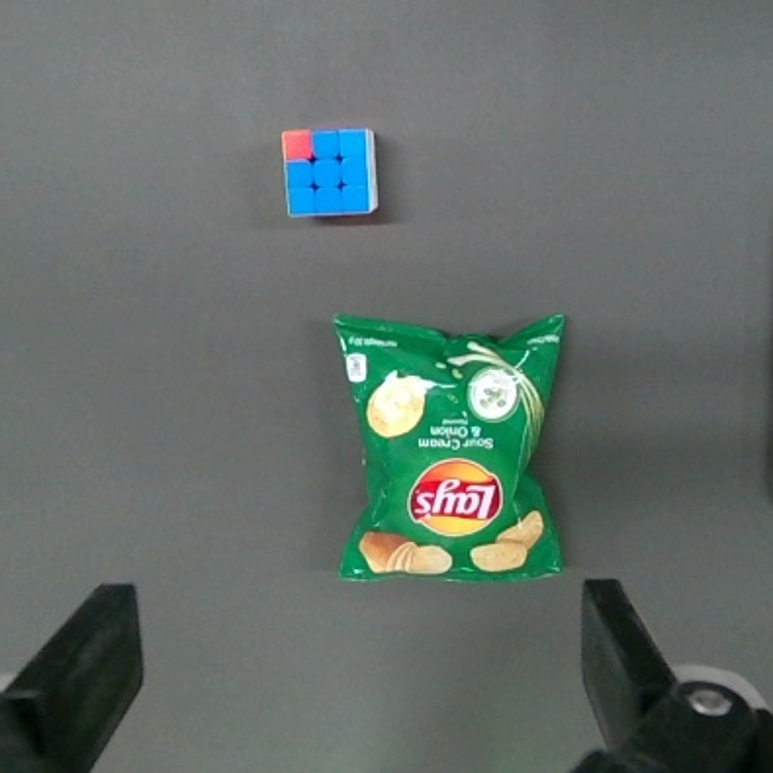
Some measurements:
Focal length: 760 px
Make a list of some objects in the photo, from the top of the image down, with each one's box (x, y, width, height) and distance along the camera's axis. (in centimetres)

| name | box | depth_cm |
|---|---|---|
| blue puzzle cube | [282, 129, 96, 88] | 49.5 |
| green chip bag | [335, 315, 229, 266] | 53.2 |

